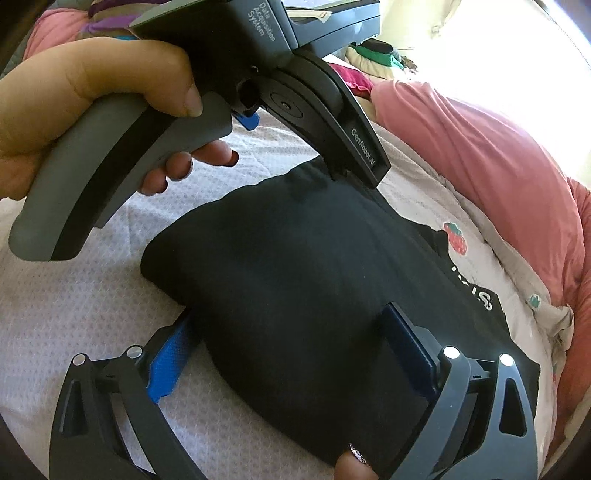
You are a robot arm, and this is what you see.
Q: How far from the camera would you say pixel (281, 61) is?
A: About 6.1 cm
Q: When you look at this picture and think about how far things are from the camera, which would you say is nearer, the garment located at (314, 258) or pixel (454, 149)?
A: The garment located at (314, 258)
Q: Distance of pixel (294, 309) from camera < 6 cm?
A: Nope
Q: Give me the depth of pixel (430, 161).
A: About 40.1 cm
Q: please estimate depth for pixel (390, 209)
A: About 21.1 cm
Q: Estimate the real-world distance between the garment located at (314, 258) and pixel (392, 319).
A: About 5.3 cm
